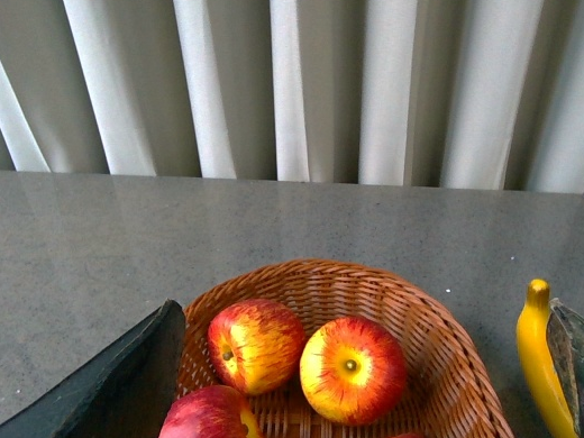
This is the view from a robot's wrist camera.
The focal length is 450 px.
how far sideways is the apple basket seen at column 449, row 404 from the tool tip
Use cm.

right by 8.0

how far do I still have to push forward to be even with the apple basket
Use cm.

12.5

Does pointing the jaws straight at the apple basket require an upward or a downward shift in the gripper camera image?

down

